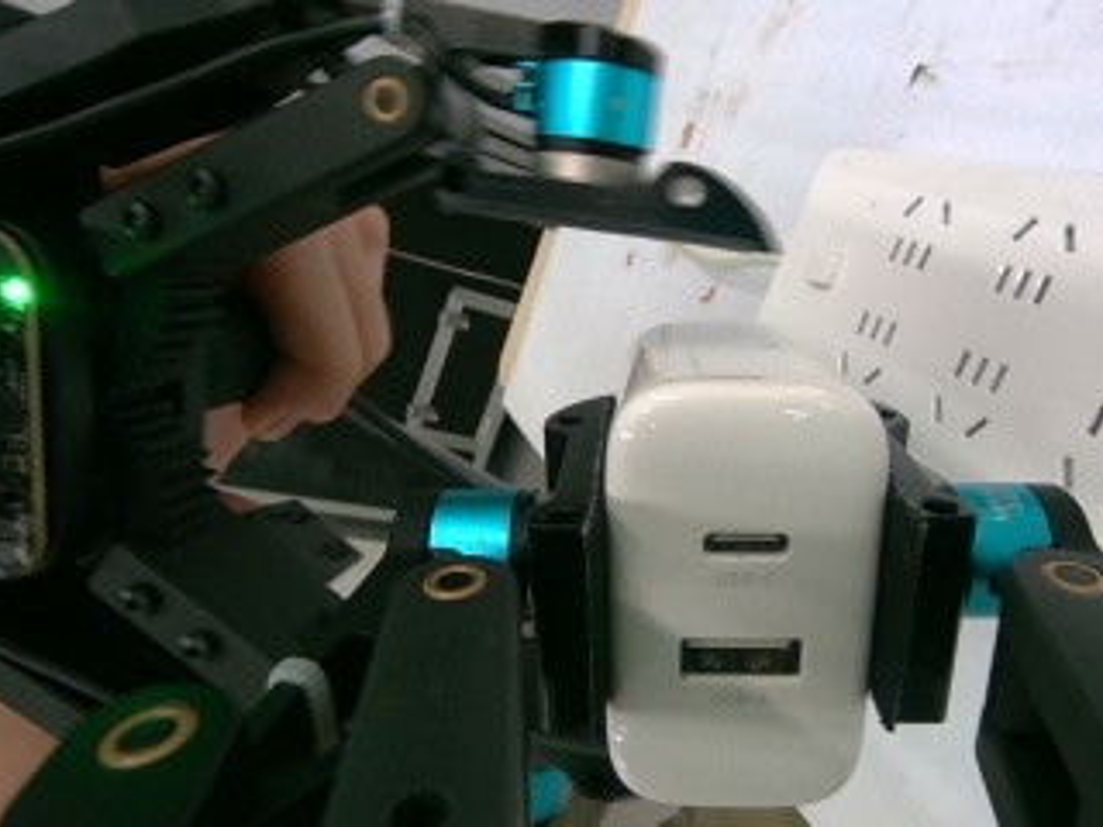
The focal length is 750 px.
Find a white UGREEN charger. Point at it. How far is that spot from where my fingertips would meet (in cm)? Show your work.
Where the fingertips would meet: at (698, 470), depth ≈ 11.2 cm
White UGREEN charger: at (746, 442), depth ≈ 8.0 cm
Ahead = object depth - fingertip depth = 8.0 - 11.2 = -3.2 cm
Right of the fingertips ≈ 0.2 cm
Down from the fingertips ≈ -0.5 cm
Total distance = √(ahead² + right² + down²) = √((-3.2)² + 0.2² + (-0.5)²) = 3.2 cm
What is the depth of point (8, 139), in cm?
10.6
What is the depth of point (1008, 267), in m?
0.20
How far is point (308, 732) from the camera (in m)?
0.07
